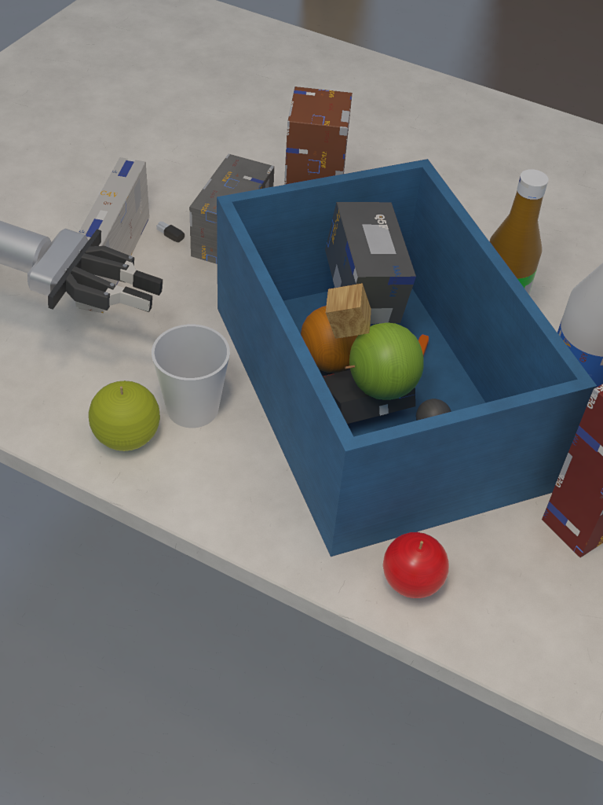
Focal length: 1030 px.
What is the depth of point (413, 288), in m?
1.31
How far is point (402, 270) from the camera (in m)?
1.11
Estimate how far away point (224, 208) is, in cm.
112.8
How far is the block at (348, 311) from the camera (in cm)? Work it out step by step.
Physical size ~ 5.2 cm
Opposite edges: (344, 286), (352, 335)
Apparent size = sqrt((352 - 344)**2 + (335 - 286)**2) = 50 px
Distance from the camera = focal length * physical size / apparent size = 1030 * 5.2 / 50 = 107.1 cm
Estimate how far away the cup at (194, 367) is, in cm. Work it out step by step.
Physical size ~ 11.1 cm
Opposite edges: (183, 325), (209, 422)
Apparent size = sqrt((209 - 183)**2 + (422 - 325)**2) = 100 px
Distance from the camera = focal length * physical size / apparent size = 1030 * 11.1 / 100 = 114.3 cm
